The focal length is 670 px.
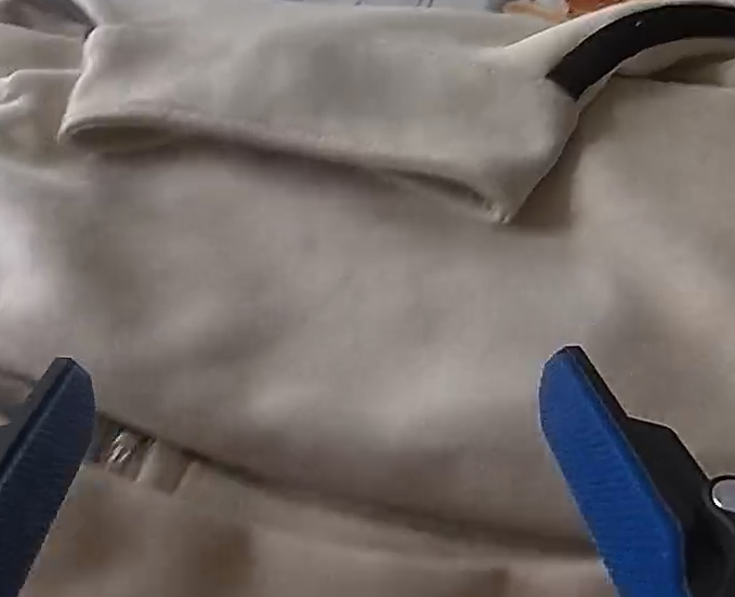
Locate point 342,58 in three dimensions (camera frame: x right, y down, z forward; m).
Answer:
(-0.009, -0.090, 0.240)

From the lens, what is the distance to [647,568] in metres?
0.075

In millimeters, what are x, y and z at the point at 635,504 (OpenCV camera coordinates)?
(36, 28, 81)

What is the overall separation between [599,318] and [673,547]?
12.6cm

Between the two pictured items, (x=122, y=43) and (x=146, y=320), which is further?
(x=122, y=43)

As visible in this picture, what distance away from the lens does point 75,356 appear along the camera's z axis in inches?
7.81

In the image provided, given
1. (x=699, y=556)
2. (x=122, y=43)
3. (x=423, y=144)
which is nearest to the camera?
(x=699, y=556)

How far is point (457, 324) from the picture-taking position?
0.650 feet

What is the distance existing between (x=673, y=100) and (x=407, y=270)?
0.123 m

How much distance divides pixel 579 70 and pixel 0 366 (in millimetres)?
234

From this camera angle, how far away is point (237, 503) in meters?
0.189

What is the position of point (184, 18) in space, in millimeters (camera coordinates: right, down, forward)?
(-80, -122, 266)

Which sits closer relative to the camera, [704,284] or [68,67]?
[704,284]

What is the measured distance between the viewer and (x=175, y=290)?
0.709 ft

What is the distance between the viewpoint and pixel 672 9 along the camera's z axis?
9.01 inches

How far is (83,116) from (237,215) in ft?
0.257

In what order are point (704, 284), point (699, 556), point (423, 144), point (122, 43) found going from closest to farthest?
point (699, 556) → point (704, 284) → point (423, 144) → point (122, 43)

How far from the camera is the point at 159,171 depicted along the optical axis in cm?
24.9

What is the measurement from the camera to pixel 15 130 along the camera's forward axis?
256 millimetres

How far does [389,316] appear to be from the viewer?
0.205 m

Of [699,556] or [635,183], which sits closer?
[699,556]

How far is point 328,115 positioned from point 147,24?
10.4cm

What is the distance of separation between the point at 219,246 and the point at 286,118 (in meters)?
0.052
